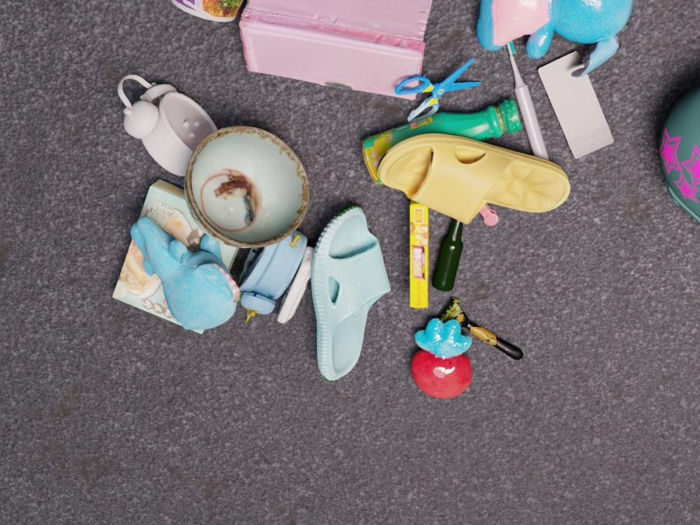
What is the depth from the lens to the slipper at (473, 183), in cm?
92.8
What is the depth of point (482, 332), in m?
1.07
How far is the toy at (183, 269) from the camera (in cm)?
98.2
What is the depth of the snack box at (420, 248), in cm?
100.7
